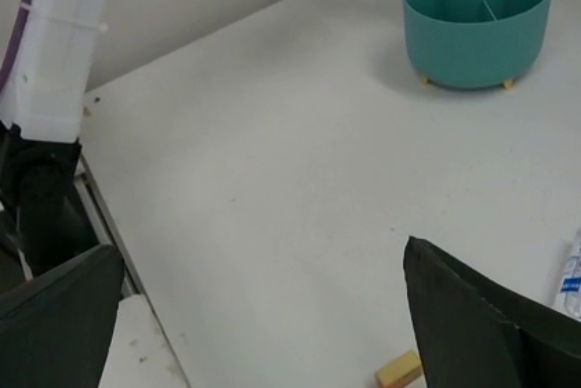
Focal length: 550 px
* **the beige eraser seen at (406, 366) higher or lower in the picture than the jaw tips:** lower
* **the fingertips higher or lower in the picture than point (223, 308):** higher
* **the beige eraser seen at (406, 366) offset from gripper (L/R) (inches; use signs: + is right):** +3.6
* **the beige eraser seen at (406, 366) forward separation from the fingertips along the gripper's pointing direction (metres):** 0.064
